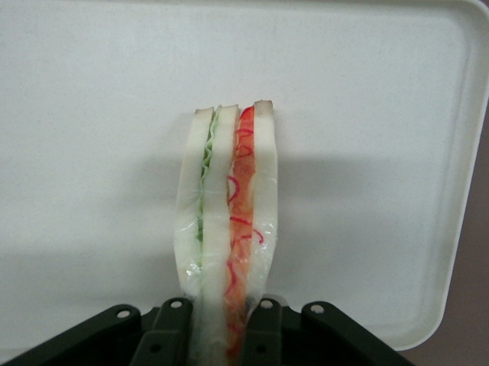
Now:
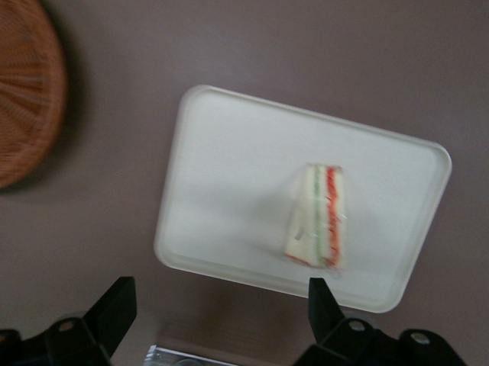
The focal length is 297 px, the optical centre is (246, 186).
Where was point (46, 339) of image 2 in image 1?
on the gripper
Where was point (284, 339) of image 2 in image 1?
out of view
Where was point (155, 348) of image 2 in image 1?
out of view
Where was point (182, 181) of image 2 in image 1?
out of view
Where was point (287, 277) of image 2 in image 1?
hidden
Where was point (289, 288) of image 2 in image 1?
hidden
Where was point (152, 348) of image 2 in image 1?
out of view
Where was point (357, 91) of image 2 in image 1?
out of view
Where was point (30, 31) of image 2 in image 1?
out of view
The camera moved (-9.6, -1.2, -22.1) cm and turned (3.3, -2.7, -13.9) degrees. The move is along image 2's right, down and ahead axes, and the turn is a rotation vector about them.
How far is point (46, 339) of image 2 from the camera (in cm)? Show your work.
Match in image 1: it moves with the camera, so can't triangulate
Depth ≈ 9.9 cm
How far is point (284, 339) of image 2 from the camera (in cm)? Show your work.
Match in image 1: out of view, so can't triangulate
Depth ≈ 47.5 cm
